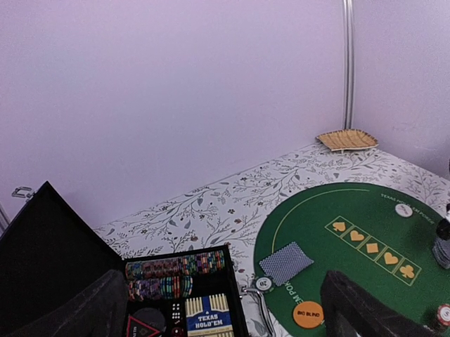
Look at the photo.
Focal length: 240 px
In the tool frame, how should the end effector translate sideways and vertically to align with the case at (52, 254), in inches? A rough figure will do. 10 to the left, 6 down
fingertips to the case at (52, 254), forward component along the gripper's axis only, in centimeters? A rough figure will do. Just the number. 12
